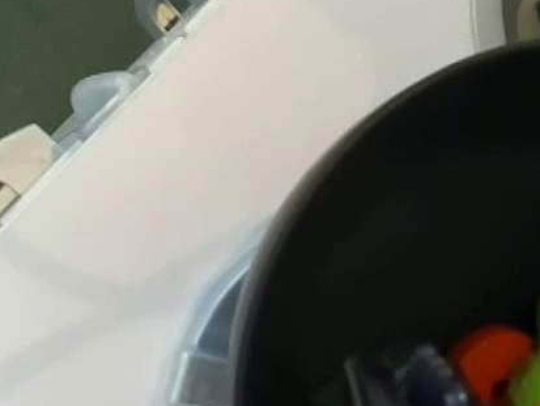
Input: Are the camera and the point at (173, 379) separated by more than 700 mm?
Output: no
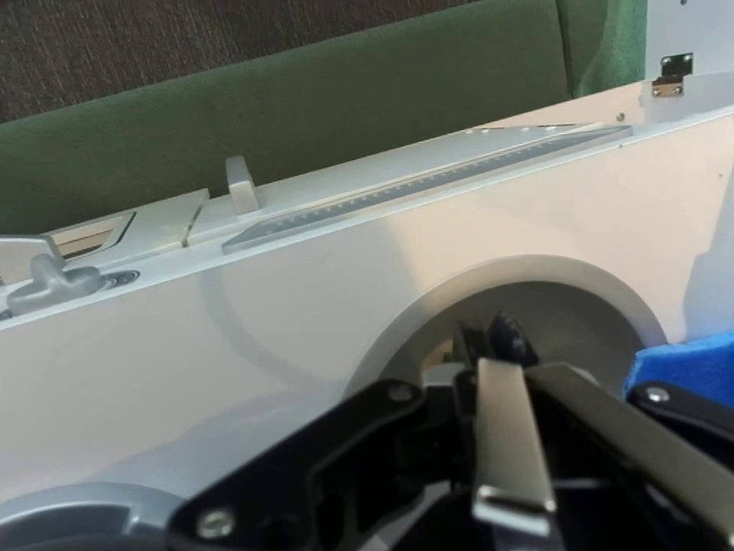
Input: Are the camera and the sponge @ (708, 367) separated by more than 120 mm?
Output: yes
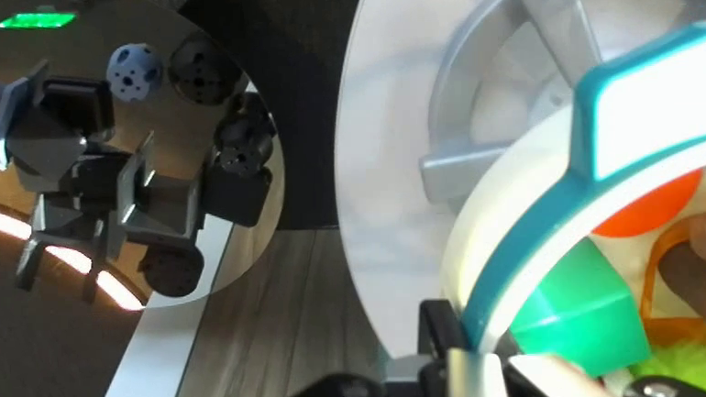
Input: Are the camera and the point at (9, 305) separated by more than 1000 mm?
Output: yes
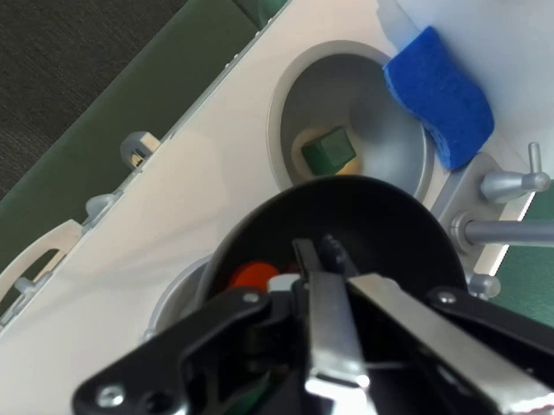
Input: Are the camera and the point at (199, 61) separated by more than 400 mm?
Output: yes
